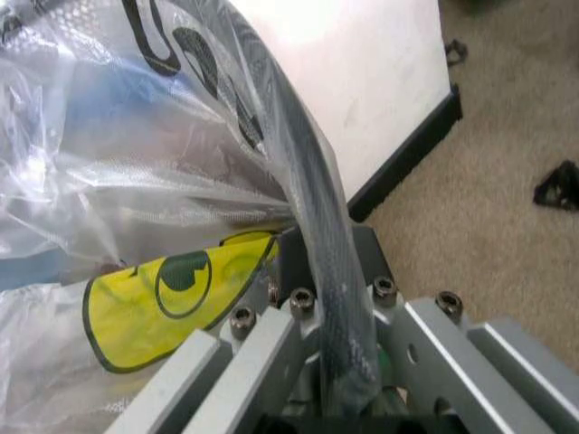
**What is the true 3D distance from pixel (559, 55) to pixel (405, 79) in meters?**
Pixel (559, 55) and pixel (405, 79) sit about 0.274 meters from each other.

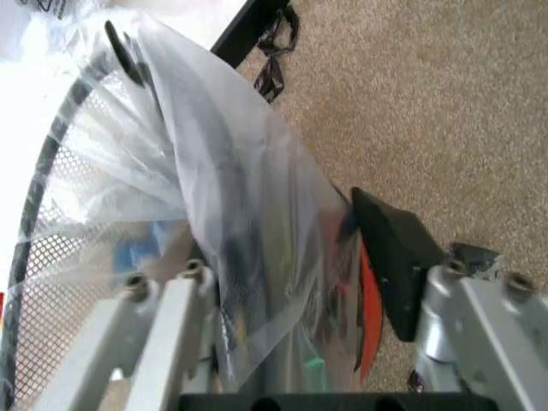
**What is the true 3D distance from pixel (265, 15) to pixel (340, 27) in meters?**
Pixel (265, 15) and pixel (340, 27) sit about 0.120 meters from each other.

